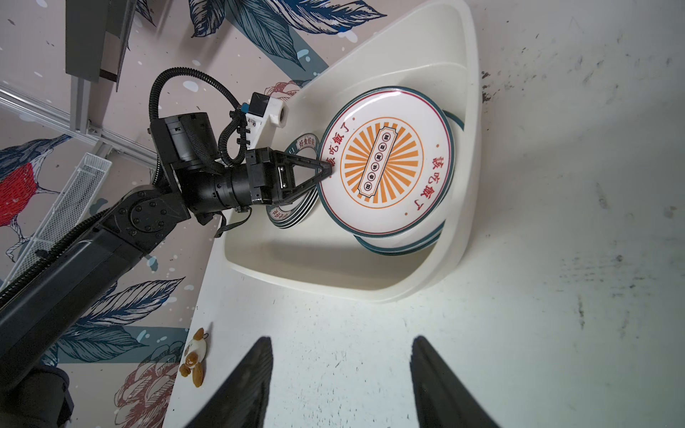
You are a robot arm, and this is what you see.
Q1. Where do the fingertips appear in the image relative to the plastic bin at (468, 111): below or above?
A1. below

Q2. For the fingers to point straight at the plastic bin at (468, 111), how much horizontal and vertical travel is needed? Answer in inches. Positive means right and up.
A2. [4.0, 2.7]

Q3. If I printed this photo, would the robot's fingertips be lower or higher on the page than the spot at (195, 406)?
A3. higher

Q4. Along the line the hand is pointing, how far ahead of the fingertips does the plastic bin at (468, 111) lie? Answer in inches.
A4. 5.5

